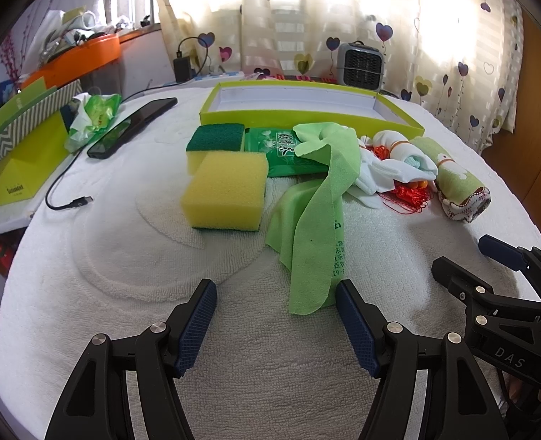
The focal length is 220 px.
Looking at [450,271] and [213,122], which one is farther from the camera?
[213,122]

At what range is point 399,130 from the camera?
0.221m

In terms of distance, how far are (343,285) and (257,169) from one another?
3.61 inches

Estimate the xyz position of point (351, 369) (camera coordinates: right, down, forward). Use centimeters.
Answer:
(4.1, 7.6, 8.7)

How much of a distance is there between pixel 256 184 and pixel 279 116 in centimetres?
11.2

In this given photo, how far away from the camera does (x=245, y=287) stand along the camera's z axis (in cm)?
12.1

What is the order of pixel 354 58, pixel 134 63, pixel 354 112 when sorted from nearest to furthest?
pixel 354 112 → pixel 354 58 → pixel 134 63

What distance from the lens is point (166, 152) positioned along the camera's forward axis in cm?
21.9

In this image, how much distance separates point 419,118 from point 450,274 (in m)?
0.418

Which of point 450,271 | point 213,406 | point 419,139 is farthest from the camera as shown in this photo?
point 419,139

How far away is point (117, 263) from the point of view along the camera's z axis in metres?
0.126

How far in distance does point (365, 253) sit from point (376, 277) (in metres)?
0.019

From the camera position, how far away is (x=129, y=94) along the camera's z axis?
49.3cm

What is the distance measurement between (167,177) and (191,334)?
15.5 centimetres

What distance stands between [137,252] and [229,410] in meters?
0.116

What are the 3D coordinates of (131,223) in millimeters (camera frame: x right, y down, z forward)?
(-111, 2, 151)

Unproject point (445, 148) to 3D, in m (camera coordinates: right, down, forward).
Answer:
(0.294, -0.123, 0.270)

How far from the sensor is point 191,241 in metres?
0.140

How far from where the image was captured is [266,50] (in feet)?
1.543

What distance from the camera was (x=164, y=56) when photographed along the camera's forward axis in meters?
0.436

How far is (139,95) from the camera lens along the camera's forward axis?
16.67 inches

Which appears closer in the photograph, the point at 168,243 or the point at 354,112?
the point at 168,243

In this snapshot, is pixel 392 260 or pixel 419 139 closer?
pixel 392 260
